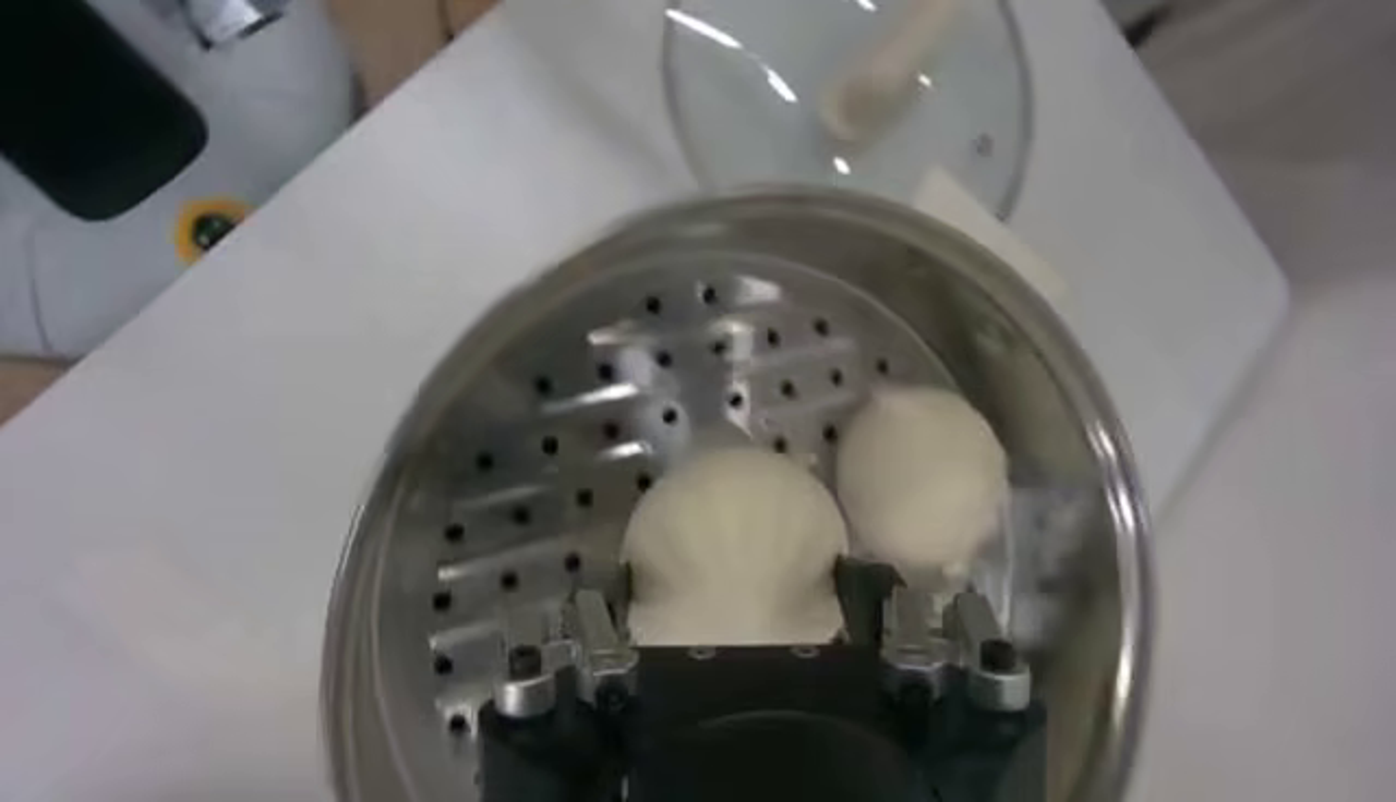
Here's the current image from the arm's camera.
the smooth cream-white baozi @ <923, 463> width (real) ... 6.6 cm
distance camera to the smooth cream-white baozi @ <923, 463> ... 28.2 cm
